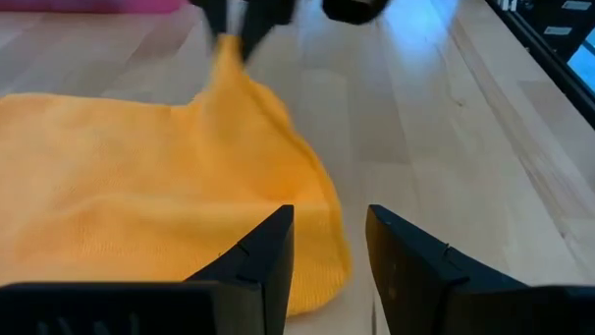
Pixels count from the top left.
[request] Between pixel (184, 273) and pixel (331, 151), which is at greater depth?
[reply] pixel (331, 151)
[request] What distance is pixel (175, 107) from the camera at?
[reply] approximately 28.0 cm
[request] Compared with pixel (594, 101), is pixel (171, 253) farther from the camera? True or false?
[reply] false
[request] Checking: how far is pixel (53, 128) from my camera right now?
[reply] approximately 25.8 cm
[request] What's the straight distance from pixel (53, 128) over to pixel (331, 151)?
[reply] approximately 22.7 cm
